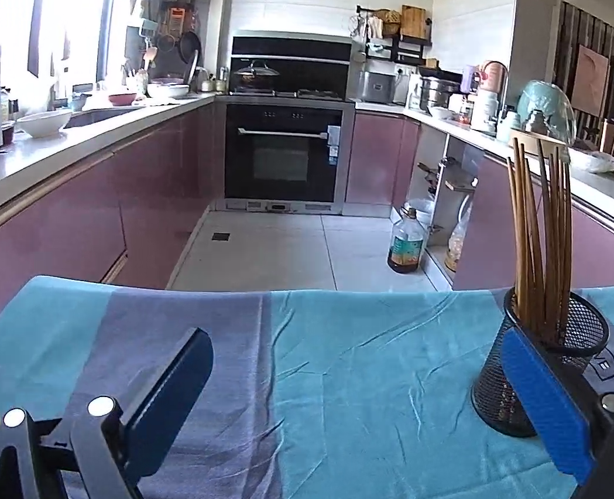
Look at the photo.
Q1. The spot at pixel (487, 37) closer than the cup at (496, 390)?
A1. No

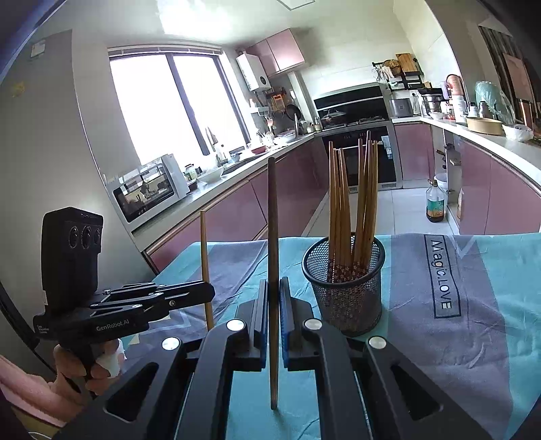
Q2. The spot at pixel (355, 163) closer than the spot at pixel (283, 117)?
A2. Yes

